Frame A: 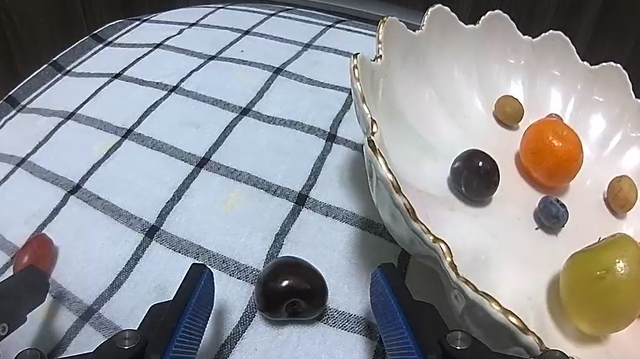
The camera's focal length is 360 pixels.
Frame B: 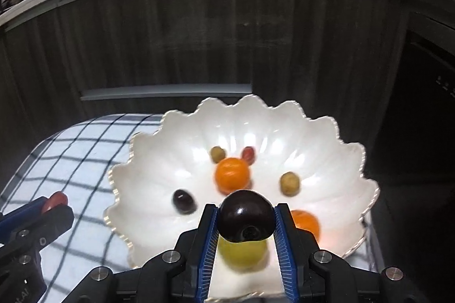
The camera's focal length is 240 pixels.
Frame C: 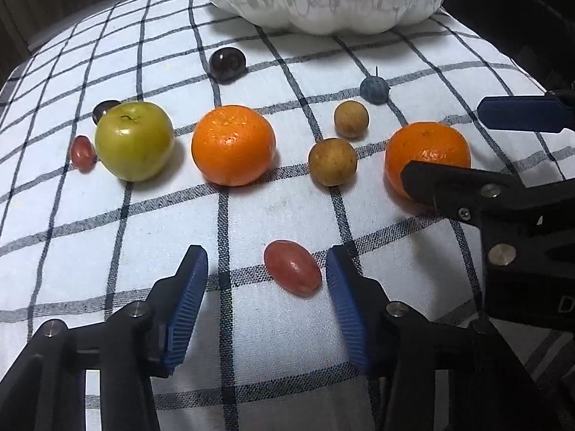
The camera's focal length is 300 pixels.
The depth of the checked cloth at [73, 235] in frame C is 0.158m.
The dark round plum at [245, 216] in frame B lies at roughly 0.107m from the camera.
